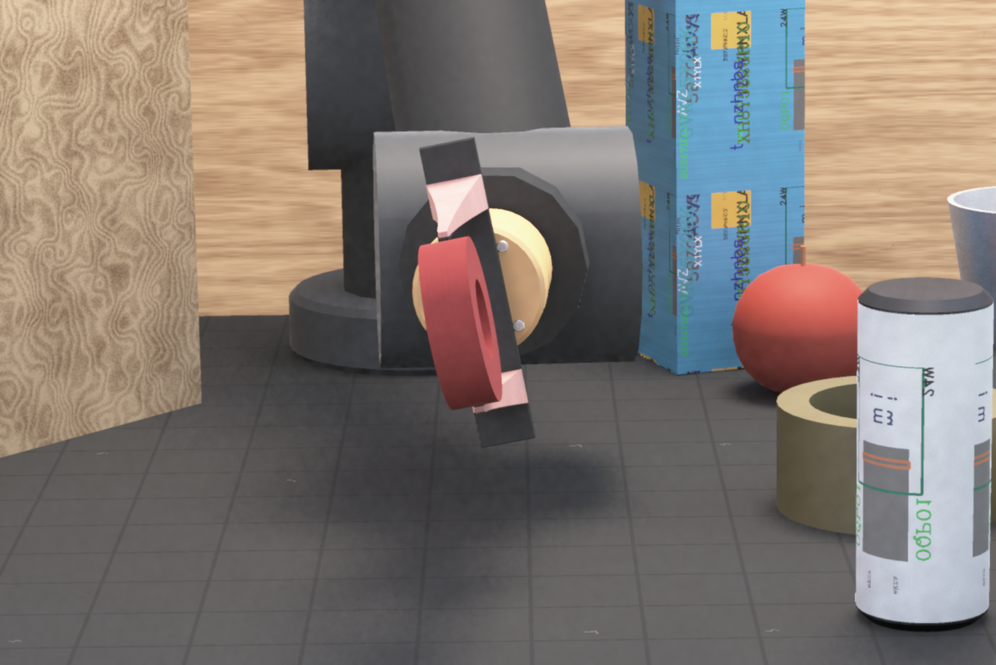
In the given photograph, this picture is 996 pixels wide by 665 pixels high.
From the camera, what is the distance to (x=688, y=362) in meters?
1.798

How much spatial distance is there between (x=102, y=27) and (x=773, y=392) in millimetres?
390

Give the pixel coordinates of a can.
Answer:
(924, 453)

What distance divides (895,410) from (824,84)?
906 mm

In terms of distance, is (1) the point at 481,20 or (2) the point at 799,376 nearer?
(1) the point at 481,20

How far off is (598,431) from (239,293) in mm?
612

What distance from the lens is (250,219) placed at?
224.0 cm

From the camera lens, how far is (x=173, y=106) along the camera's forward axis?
1.713m

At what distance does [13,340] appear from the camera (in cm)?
164.9

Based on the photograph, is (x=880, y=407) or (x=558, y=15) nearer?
(x=880, y=407)

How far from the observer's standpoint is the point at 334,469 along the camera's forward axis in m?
1.619

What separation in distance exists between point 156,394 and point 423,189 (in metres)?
0.263

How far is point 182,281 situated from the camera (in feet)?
5.688

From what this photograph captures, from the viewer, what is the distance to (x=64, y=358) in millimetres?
1677

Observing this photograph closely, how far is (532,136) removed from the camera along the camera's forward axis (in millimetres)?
1554

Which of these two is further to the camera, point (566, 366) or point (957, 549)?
point (566, 366)

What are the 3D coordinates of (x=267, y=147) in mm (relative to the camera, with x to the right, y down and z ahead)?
(-150, -120, 2230)

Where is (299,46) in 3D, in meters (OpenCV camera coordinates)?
(-0.129, -0.185, 2.216)
